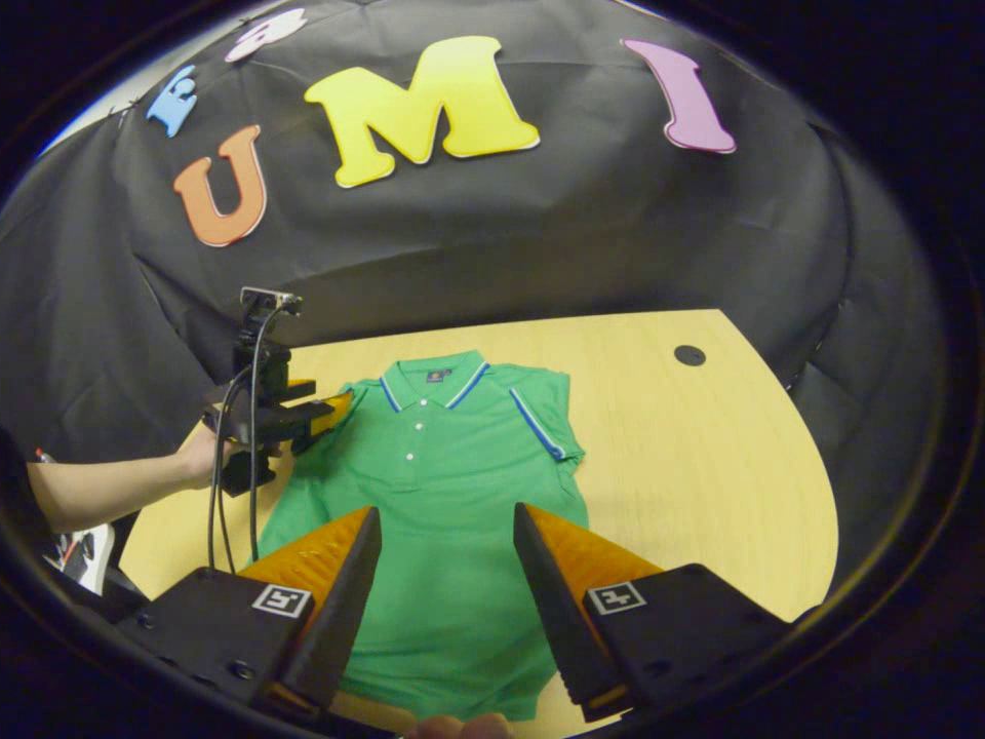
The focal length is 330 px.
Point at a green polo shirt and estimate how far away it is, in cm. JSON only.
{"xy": [450, 444], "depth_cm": 39.4}
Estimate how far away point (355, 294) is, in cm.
62.4
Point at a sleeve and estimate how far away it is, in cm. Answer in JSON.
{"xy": [542, 391], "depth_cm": 43.2}
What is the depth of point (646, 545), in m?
0.225
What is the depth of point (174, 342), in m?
0.710
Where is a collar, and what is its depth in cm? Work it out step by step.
Position in the image: (469, 365)
Endpoints: (384, 391), (480, 376)
Span in pixels = √((480 - 384)² + (391 - 376)²) = 97 px
Actual span ≈ 15.4 cm
Depth = focal length · actual span / span in pixels = 330 · 15.4 / 97 = 52.4 cm
